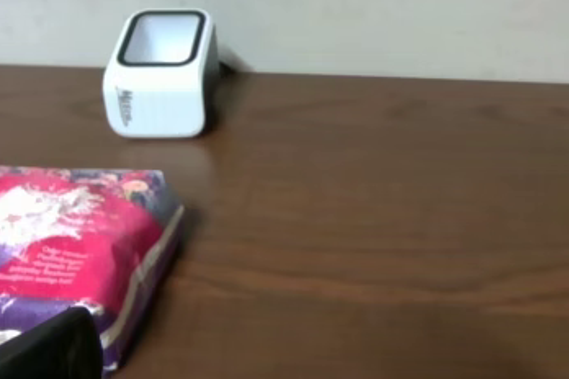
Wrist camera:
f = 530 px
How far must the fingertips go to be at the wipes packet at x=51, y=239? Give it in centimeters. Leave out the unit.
23.7
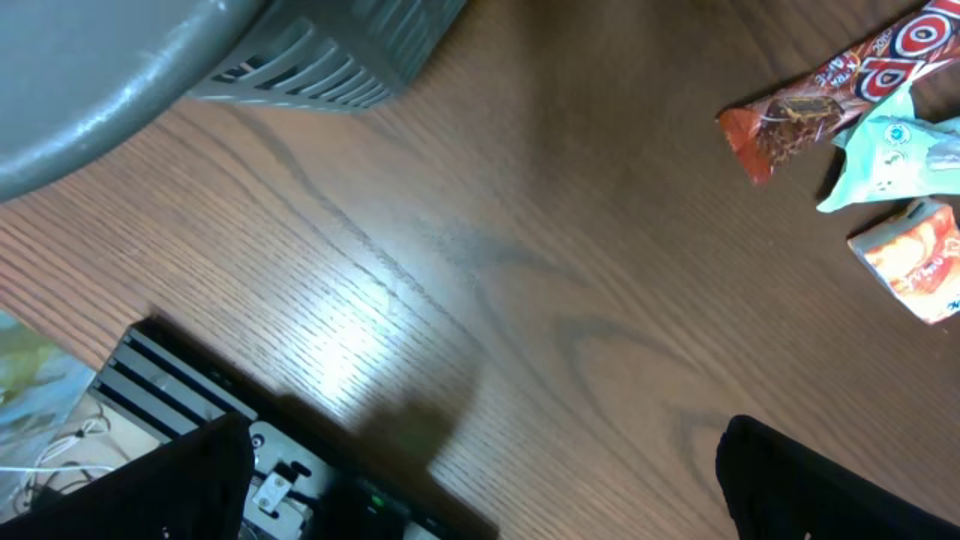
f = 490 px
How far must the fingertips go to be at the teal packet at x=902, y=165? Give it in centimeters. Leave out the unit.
32.4
